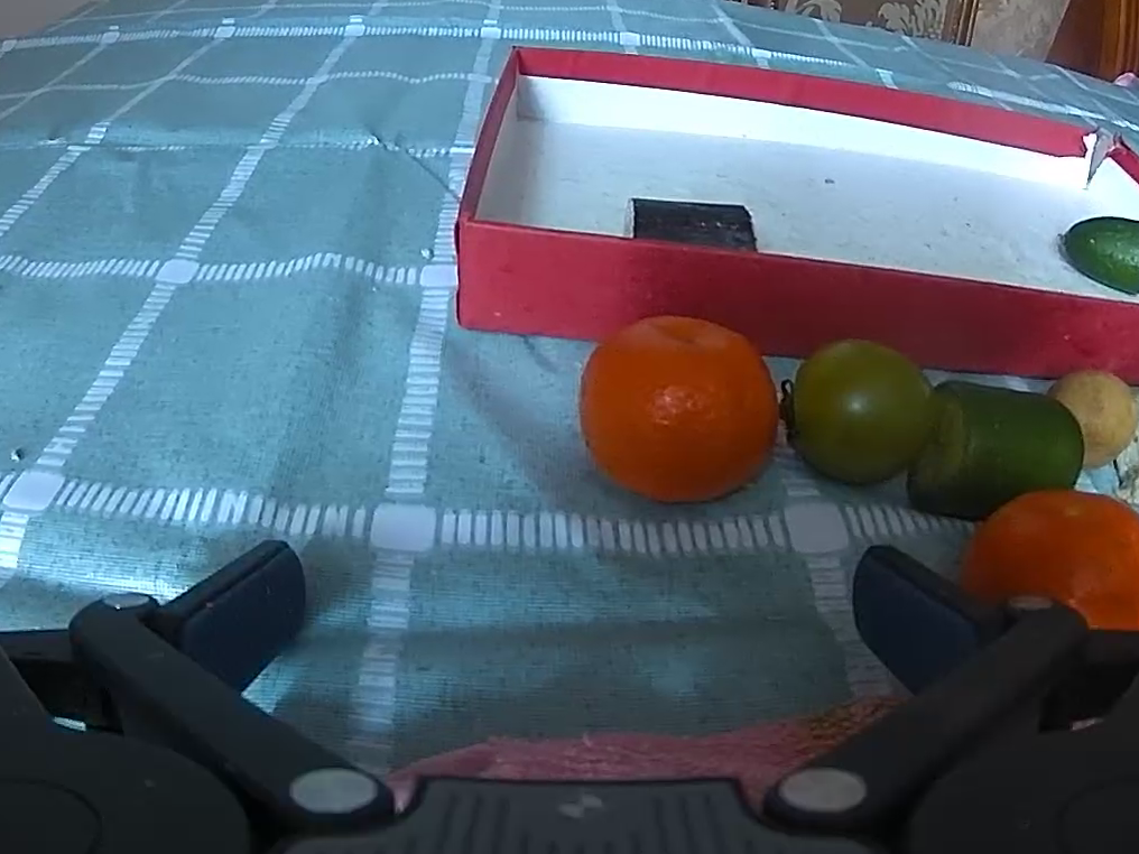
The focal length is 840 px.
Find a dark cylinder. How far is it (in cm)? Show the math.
Position in the image: (692, 226)
Edge pixels: (630, 219), (753, 228)
Apparent size = sqrt((753 - 630)**2 + (228 - 219)**2) = 123 px
Real size ~ 3.4 cm
Depth = focal length * real size / apparent size = 840 * 3.4 / 123 = 23.2 cm
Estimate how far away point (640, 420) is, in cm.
17.0
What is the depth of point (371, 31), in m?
0.512
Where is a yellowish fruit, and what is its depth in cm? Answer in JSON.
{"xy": [1094, 415], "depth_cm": 19.2}
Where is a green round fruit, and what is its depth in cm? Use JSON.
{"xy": [863, 410], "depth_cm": 18.1}
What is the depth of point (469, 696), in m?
0.138
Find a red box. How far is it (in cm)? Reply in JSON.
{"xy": [872, 311], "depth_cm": 22.3}
